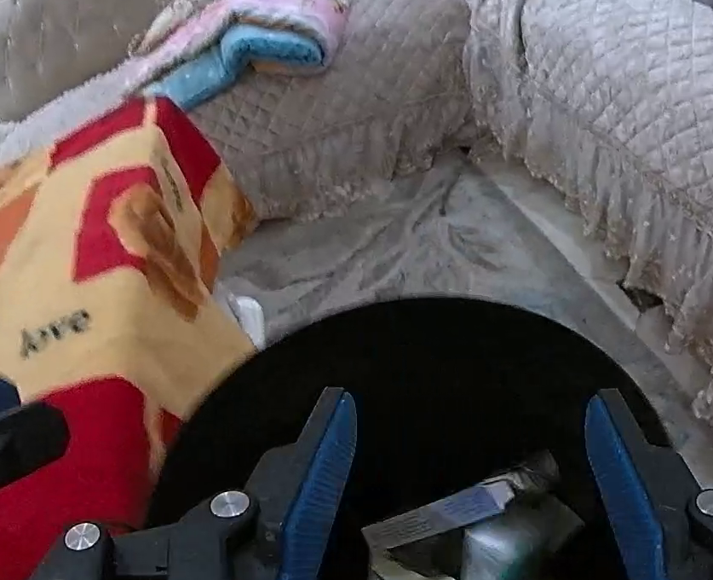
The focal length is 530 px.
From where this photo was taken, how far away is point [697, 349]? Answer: Close to 57.2cm.
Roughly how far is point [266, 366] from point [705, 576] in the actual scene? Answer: About 20.0cm.
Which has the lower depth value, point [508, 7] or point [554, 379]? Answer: Closer: point [554, 379]
